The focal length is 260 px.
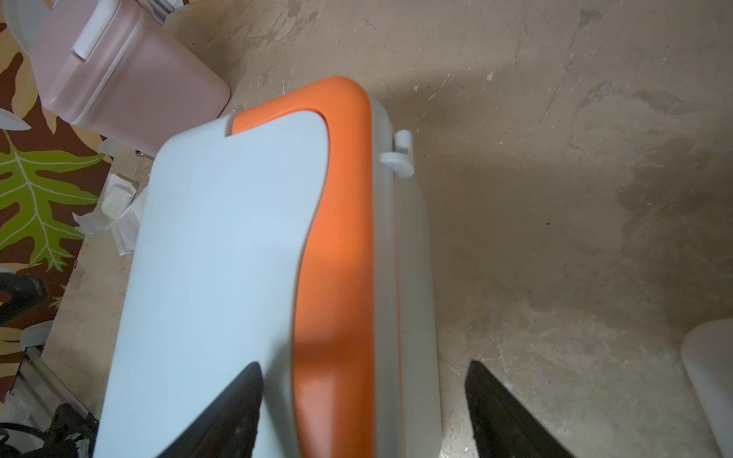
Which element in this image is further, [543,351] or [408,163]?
[543,351]

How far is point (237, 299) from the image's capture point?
112 millimetres

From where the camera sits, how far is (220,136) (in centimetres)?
14.4

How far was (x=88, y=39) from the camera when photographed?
27.8 cm

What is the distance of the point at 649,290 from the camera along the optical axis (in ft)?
0.583

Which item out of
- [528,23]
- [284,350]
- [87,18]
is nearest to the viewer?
[284,350]

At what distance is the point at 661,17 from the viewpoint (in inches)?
8.23

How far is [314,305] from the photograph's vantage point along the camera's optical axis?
96mm

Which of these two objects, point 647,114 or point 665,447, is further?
point 647,114

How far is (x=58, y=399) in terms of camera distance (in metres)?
0.418

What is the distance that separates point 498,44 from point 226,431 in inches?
13.05

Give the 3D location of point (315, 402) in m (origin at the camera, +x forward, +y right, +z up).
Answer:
(0.087, -0.017, -0.054)

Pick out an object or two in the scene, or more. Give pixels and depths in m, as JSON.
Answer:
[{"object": "orange handle", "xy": [338, 237], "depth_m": 0.099}]

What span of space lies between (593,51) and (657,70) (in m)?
0.045

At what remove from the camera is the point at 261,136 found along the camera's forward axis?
129mm

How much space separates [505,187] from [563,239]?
56 millimetres

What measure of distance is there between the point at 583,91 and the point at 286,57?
361 millimetres

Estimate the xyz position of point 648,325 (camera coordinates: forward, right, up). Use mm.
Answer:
(175, 184, -59)
